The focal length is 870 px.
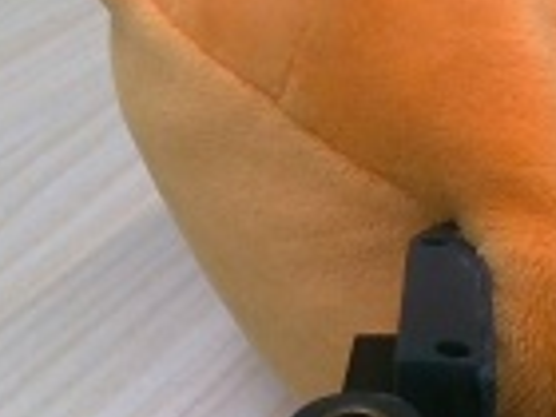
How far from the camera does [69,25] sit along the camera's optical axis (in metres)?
0.295

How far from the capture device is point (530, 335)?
0.285ft

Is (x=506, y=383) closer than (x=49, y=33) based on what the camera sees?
Yes

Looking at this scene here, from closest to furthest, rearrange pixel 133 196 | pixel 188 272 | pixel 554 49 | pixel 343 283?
pixel 554 49 < pixel 343 283 < pixel 188 272 < pixel 133 196

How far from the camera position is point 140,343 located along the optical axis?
0.197 m

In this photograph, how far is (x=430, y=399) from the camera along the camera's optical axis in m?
0.074

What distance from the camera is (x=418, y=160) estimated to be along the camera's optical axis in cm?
9.3

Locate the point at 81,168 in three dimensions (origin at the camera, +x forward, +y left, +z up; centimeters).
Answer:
(24.3, 5.0, 1.0)

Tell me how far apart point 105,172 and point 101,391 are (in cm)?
6.9

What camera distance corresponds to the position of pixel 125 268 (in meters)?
0.214

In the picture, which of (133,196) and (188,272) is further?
(133,196)

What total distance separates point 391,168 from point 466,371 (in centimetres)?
3.0

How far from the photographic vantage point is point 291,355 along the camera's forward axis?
131mm

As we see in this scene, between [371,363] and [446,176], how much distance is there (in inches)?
0.86

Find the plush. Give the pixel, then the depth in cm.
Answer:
(538,73), 8.4 cm

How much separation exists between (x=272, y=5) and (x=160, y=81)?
21mm

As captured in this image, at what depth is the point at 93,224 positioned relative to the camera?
227 millimetres

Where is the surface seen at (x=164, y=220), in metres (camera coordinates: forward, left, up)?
(0.222, 0.026, -0.003)
